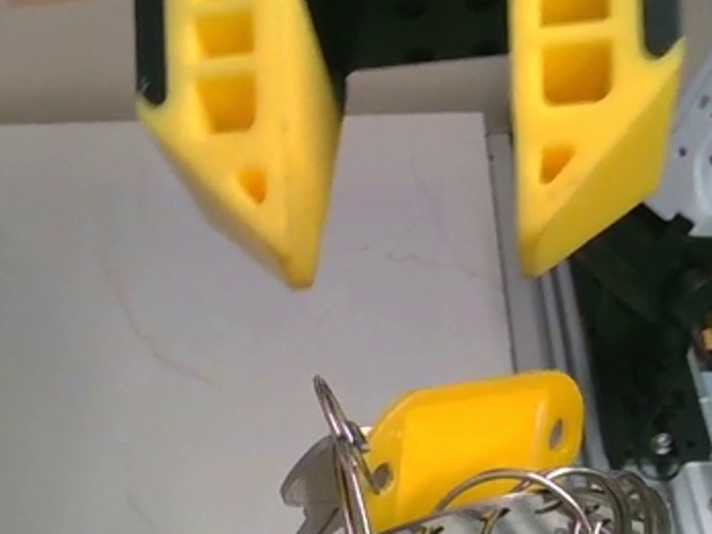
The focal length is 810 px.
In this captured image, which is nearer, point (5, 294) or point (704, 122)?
point (704, 122)

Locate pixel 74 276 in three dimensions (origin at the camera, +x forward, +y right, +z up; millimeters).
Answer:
(678, -235, -8)

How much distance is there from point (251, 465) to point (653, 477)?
0.27 metres

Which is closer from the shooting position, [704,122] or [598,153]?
[598,153]

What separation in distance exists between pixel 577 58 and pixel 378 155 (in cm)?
63.6

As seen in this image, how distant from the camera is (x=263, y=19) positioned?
0.14 m

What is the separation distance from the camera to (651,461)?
530mm

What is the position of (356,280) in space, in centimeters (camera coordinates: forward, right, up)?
(65.7, 0.0, -1.1)

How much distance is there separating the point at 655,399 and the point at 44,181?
0.57 meters

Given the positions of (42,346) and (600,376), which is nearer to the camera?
(600,376)

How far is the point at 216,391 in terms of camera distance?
1.940ft

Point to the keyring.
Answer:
[335,413]

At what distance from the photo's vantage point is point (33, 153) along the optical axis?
2.595ft

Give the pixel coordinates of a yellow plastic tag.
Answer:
[472, 434]

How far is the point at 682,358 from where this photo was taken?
565 mm

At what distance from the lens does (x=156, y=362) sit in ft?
2.01

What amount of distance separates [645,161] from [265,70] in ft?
0.21

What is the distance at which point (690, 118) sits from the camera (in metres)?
0.45

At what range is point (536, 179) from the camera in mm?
121
